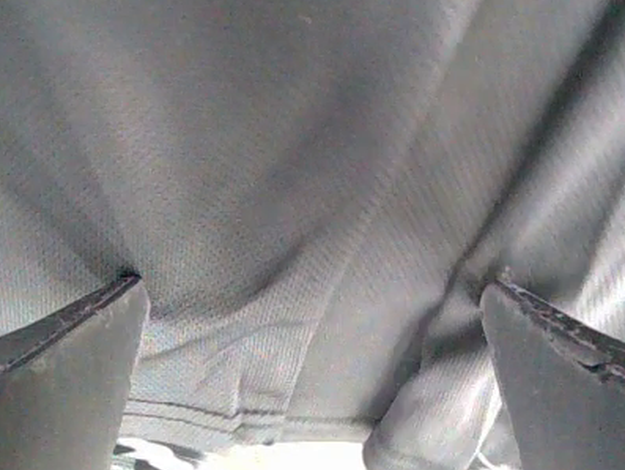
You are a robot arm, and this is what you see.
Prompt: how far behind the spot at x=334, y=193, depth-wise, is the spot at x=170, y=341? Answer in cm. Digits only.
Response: 2.8

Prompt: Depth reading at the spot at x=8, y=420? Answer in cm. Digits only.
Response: 8.6

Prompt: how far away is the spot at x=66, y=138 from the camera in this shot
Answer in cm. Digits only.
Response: 12.4

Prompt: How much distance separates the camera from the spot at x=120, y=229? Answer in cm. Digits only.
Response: 14.0

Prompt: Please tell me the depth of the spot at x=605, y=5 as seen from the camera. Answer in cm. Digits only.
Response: 10.9

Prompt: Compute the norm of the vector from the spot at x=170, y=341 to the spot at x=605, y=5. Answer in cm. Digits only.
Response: 12.5

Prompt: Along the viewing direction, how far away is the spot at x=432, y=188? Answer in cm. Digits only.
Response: 13.4

